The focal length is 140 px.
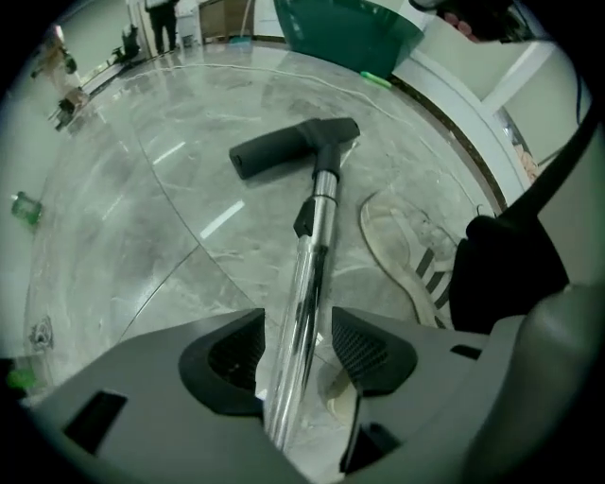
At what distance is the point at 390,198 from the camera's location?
191mm

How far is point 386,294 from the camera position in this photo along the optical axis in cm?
18.8

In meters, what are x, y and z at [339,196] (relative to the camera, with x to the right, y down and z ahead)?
(0.060, -0.069, 0.219)

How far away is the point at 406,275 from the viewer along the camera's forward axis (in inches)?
6.84

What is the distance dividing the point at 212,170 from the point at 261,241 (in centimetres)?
14.2

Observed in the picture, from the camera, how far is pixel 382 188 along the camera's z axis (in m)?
0.245

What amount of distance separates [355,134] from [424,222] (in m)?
0.221

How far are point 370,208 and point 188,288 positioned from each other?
10.37 inches

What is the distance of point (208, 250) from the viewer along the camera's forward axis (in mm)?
161

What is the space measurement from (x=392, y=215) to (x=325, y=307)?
157mm

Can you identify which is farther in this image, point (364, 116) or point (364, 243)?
point (364, 116)

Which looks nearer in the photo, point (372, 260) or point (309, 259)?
point (309, 259)

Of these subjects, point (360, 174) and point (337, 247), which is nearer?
point (337, 247)

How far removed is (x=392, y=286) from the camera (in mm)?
193

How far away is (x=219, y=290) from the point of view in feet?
0.497

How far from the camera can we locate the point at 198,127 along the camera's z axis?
211 millimetres

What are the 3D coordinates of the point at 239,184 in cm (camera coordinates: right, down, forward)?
(-9.1, -8.0, 19.3)

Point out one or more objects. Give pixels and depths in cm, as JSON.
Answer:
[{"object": "black bar-shaped floor nozzle", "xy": [285, 149], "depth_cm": 18.7}, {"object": "chrome wand", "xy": [318, 237], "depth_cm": 16.5}]
